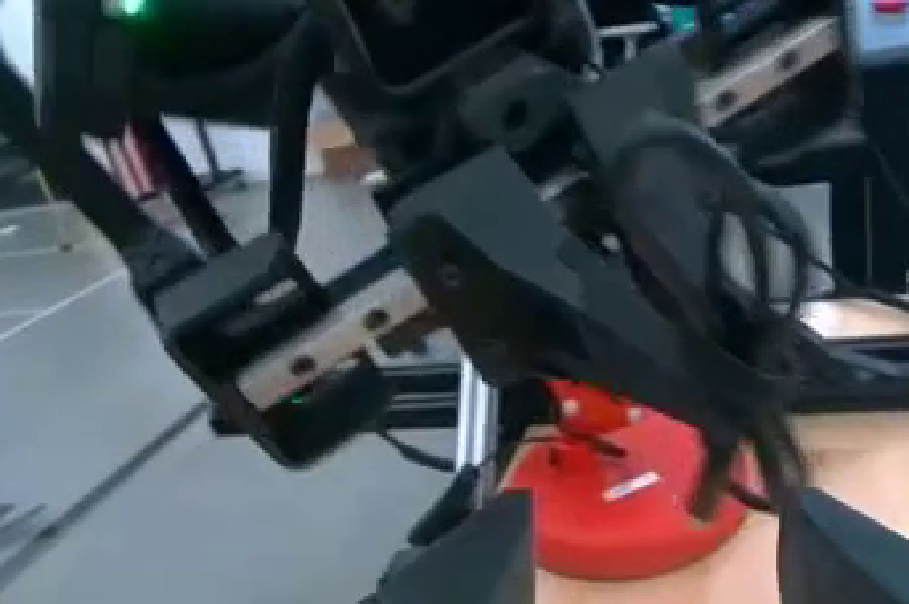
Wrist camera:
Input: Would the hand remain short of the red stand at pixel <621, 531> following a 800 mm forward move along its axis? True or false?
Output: false
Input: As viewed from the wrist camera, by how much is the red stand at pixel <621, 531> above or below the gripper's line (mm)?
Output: 188 mm down
